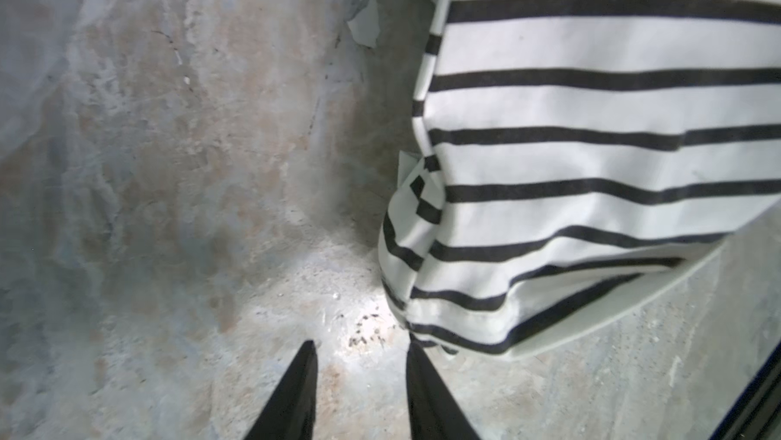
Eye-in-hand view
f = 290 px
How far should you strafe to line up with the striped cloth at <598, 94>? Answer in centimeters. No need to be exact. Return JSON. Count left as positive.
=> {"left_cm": -7}
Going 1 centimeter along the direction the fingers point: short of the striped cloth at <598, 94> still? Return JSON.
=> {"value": true}
